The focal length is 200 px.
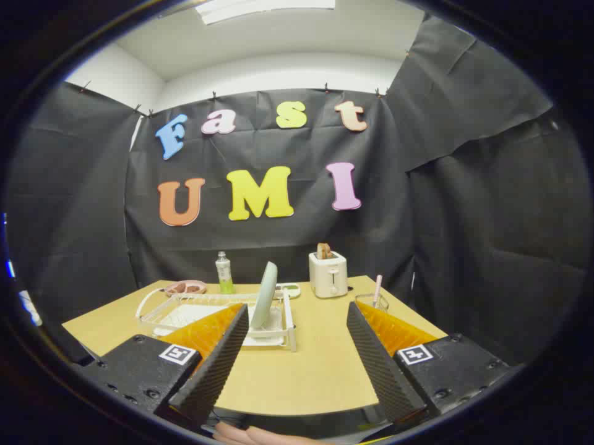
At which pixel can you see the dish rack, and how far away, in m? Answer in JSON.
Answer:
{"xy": [208, 308], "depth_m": 0.610}

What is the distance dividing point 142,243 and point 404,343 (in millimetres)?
1396

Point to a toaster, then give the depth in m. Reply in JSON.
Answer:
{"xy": [328, 274], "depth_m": 0.741}

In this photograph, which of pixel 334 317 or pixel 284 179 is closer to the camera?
pixel 334 317

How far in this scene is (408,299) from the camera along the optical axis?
1.078 meters

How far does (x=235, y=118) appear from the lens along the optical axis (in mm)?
1105

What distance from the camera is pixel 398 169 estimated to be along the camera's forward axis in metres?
1.097

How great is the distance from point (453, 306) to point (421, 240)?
0.496 meters

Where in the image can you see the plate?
[265, 295]

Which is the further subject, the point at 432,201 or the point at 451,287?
the point at 432,201

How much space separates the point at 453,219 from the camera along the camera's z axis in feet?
2.295

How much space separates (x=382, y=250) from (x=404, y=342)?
3.676 ft

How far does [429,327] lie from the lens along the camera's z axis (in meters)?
0.378

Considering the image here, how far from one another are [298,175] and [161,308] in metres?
1.010

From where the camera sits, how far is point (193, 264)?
1044 millimetres

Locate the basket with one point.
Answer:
(372, 302)

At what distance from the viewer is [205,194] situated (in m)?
1.082

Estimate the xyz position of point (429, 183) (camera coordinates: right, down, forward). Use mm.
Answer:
(698, -241, 870)

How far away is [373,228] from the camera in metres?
1.113

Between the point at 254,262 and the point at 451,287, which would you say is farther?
the point at 254,262

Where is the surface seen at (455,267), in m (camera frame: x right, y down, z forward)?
(0.731, 0.237, 0.681)
